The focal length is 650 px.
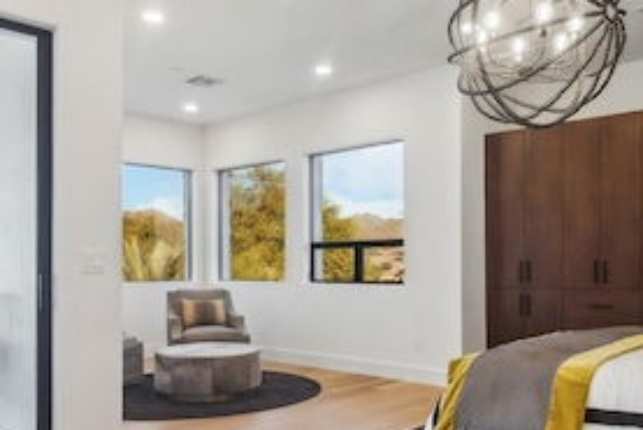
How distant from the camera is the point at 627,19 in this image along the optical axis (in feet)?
15.1

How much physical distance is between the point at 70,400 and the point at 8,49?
6.43ft

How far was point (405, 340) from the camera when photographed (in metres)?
6.07

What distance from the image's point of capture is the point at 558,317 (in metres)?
5.15

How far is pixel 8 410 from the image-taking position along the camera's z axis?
3782mm

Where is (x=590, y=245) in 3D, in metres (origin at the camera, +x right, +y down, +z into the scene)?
(2.17, 0.25, 5.00)

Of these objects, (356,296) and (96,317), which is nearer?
(96,317)

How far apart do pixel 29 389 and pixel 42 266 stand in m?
0.69

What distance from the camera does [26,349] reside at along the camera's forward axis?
363 cm

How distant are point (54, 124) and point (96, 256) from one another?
2.36ft

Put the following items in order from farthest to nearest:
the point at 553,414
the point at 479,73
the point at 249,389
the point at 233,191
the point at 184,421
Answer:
1. the point at 233,191
2. the point at 249,389
3. the point at 184,421
4. the point at 479,73
5. the point at 553,414

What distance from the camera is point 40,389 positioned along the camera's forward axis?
11.3 ft

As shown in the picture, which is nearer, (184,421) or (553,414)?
(553,414)

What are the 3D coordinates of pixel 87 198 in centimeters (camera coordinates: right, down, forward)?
(-124, -7, 360)

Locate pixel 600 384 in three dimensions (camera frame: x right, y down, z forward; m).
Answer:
(1.11, 0.67, 2.43)

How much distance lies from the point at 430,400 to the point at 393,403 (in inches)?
12.6

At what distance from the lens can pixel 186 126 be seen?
8.21 meters

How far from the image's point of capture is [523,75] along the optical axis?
2979 millimetres

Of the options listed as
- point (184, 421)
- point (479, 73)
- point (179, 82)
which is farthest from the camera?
point (179, 82)

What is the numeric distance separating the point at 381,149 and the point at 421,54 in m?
1.21

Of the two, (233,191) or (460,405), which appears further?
(233,191)

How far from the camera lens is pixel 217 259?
26.7ft

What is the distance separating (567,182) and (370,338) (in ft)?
8.04
